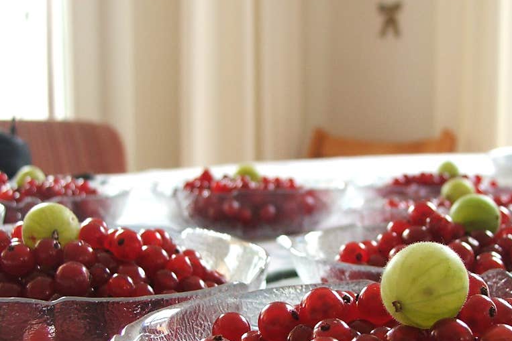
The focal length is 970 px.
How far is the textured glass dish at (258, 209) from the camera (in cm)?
49.5
